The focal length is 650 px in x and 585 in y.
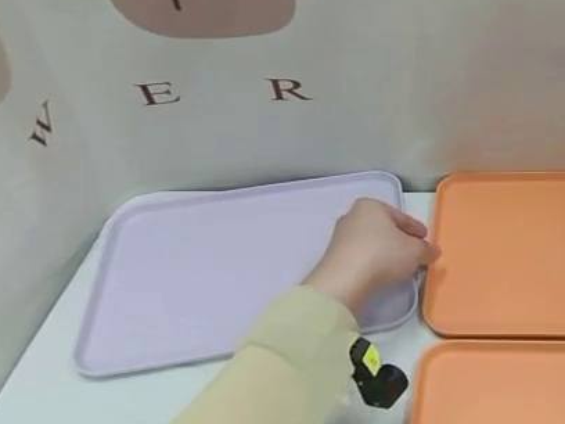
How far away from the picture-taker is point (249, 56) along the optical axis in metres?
0.619

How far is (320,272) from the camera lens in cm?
48.3

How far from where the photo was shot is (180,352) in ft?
2.346

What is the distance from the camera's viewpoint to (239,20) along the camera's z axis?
0.582 m

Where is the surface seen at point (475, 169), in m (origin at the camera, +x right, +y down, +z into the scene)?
(0.200, -0.049, 0.672)

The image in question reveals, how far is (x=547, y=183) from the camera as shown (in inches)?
25.29

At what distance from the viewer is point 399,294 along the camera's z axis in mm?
605

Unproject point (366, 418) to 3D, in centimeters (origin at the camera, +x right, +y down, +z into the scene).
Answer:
(6.8, 18.5, 54.6)

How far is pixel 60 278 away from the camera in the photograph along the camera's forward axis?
73.0 cm

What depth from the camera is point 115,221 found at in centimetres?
75.9

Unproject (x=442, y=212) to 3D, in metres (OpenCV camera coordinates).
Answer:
(0.160, 0.002, 0.662)

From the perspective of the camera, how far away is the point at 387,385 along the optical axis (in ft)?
1.565
